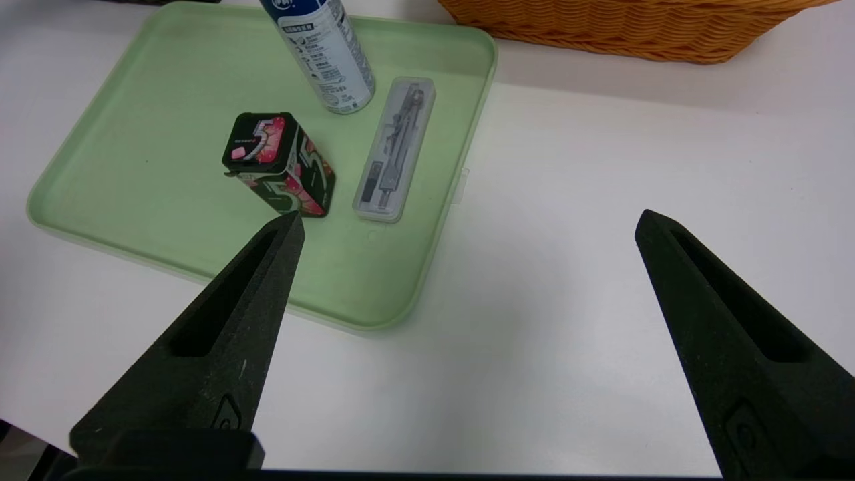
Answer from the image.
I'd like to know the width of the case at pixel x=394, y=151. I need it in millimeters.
37 mm.

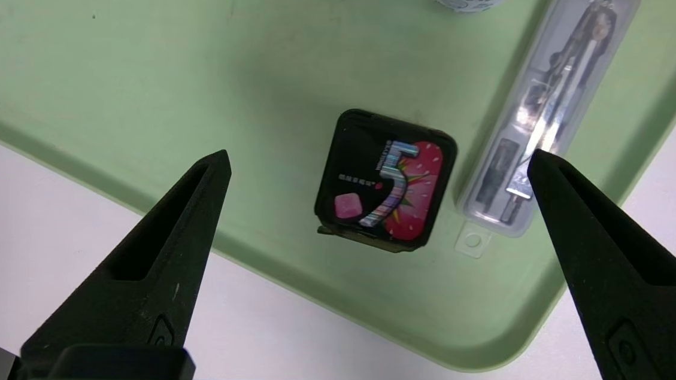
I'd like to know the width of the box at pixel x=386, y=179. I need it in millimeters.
41 mm.

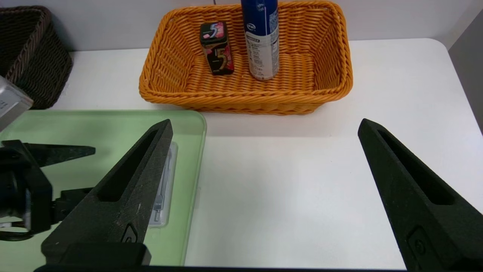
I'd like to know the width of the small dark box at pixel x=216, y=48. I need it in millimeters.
40 mm.

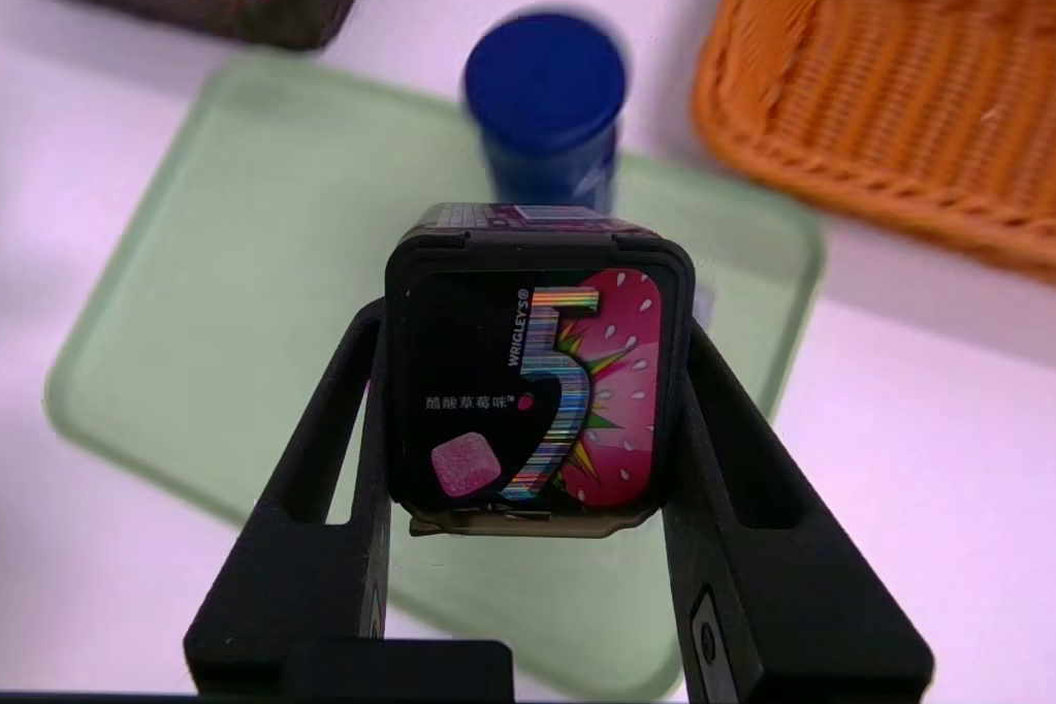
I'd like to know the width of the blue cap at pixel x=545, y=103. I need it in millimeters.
46 mm.

